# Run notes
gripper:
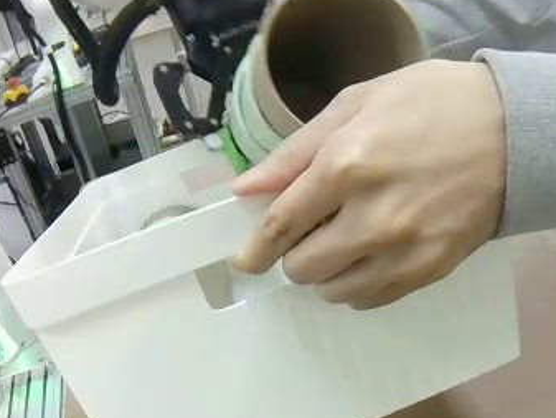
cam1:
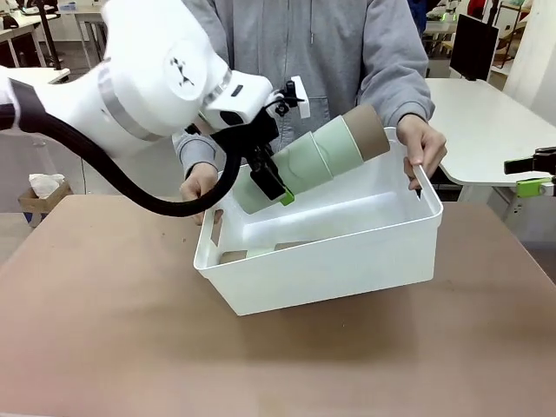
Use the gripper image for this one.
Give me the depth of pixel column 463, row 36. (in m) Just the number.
0.588

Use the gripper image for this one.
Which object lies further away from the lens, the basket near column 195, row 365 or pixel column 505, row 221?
basket near column 195, row 365

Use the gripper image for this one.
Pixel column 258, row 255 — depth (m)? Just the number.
0.276

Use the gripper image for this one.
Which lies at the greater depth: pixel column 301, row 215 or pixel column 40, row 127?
pixel column 40, row 127

